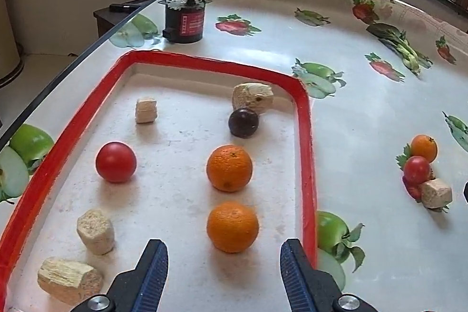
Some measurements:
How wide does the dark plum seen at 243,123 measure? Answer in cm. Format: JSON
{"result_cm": 2.8}
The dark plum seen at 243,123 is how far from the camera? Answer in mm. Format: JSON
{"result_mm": 264}
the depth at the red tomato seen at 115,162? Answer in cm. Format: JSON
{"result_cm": 21.3}
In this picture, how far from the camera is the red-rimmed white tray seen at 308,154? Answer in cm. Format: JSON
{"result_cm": 24.3}
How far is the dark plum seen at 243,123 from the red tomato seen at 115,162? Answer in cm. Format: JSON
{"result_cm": 11.8}
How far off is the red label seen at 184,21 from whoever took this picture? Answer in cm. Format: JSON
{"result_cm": 36.5}
